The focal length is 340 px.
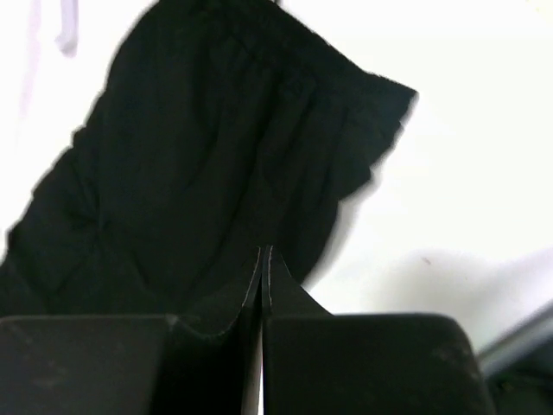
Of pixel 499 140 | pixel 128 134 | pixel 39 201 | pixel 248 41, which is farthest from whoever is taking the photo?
pixel 39 201

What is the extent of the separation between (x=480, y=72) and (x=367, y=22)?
9.4 cm

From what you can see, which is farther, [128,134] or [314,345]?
[128,134]

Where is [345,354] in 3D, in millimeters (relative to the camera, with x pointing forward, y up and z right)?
(31, -13, 6)

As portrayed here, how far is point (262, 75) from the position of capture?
300 millimetres

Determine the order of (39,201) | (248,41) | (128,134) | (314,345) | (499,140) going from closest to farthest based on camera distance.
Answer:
(314,345)
(499,140)
(248,41)
(128,134)
(39,201)

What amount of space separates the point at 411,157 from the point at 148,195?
0.865ft

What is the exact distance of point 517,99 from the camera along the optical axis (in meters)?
0.242

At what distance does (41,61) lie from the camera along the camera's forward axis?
0.420 m

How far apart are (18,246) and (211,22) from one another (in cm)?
40.9

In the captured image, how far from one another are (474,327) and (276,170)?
8.51 inches

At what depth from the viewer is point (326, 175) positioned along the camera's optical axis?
292 mm

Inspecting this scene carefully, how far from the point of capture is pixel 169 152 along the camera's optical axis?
34.3cm

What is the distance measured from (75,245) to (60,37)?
247 millimetres

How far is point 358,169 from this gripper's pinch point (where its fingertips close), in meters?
0.165

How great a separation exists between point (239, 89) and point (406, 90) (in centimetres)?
14.3

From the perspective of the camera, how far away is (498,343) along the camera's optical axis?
0.926 feet

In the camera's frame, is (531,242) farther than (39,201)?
No

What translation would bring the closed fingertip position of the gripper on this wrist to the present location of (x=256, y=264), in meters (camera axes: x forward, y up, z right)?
(-0.028, 0.000, -0.003)

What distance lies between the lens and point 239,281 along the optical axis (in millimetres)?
104

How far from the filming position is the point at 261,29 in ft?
0.975

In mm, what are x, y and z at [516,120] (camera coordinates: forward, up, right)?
(244, 65, 172)

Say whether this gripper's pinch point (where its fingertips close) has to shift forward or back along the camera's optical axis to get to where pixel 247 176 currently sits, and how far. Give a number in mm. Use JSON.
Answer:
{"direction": "forward", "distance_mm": 165}

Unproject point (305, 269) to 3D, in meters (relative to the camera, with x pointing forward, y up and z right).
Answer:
(0.310, -0.054, 0.025)

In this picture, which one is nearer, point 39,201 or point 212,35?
point 212,35

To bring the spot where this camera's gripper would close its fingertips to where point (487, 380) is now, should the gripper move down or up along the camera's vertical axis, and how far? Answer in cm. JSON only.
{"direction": "down", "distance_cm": 11.6}

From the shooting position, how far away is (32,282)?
47.6 cm
